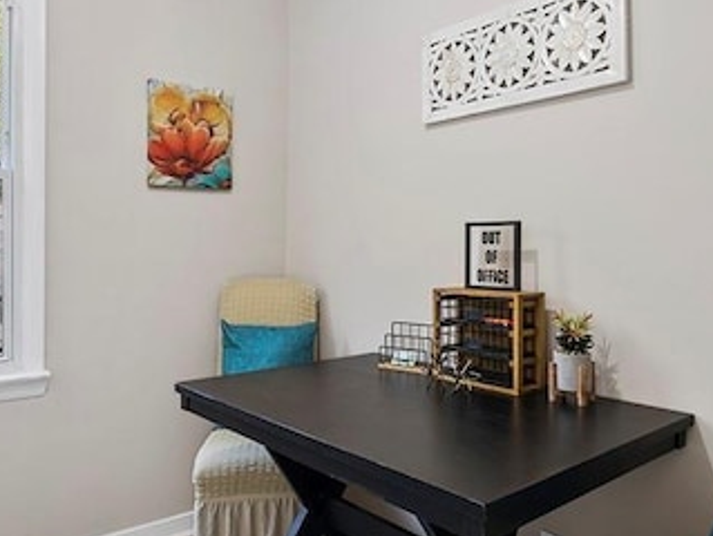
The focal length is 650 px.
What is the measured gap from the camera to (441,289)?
2.04m

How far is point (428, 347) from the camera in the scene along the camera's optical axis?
7.33ft

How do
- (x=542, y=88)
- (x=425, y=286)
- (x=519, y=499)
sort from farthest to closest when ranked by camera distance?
(x=425, y=286), (x=542, y=88), (x=519, y=499)

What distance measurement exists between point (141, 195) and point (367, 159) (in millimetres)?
895

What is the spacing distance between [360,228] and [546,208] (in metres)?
0.82

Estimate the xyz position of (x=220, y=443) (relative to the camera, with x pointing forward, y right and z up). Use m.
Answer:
(2.22, -0.48, -0.61)

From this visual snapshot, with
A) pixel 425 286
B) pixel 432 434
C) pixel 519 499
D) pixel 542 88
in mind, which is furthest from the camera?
pixel 425 286

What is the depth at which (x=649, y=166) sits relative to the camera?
1730 mm

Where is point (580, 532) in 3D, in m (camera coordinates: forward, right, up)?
(1.88, 0.62, -0.74)

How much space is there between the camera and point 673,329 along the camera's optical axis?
1692mm

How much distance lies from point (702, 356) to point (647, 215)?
375 millimetres

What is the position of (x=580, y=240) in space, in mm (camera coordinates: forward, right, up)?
(1874, 623, 80)

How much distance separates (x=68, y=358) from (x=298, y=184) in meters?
1.20

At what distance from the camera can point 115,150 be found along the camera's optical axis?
95.2 inches

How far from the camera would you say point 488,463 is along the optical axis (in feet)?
4.22

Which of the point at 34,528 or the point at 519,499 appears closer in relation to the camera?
the point at 519,499

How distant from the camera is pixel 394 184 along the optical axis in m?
2.41

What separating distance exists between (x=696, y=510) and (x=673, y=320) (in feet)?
1.52

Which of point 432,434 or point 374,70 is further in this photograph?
point 374,70

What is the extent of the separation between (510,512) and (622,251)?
3.00 ft

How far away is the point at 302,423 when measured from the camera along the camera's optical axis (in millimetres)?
1483

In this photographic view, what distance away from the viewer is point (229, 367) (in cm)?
256
